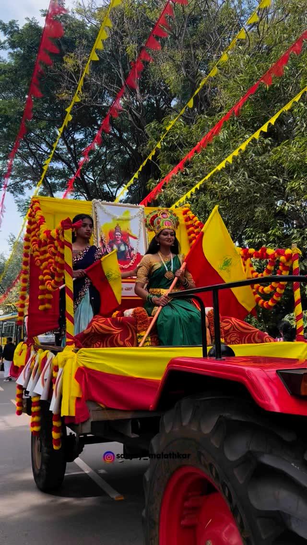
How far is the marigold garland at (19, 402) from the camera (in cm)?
502.3
